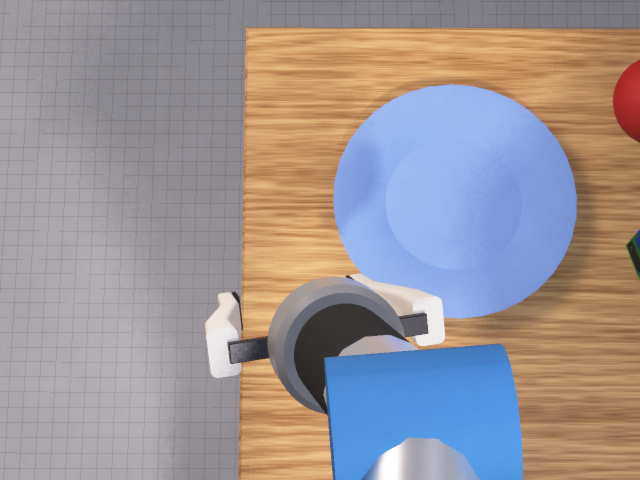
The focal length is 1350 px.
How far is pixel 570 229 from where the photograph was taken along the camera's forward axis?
0.973 m

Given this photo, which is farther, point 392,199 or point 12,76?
point 12,76

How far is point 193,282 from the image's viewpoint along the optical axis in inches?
65.29

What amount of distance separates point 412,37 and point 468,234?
0.161 meters

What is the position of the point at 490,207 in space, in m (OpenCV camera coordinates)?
(0.125, -0.024, 0.989)

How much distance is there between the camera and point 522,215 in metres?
0.987

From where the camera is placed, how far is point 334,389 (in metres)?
0.544

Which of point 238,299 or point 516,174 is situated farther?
point 516,174

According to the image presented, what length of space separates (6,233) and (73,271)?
98 millimetres

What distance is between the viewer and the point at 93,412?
161.8 cm

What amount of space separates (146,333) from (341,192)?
71.5cm

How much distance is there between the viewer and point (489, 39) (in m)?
1.027

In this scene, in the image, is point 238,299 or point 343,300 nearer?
point 343,300

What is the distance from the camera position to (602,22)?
5.729ft

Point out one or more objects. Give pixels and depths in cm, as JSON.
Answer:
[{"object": "plate", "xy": [456, 198], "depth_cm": 99.0}]

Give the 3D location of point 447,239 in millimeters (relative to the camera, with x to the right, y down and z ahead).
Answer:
(93, 0, 983)

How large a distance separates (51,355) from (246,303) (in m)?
0.721

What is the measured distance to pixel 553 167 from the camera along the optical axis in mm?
987
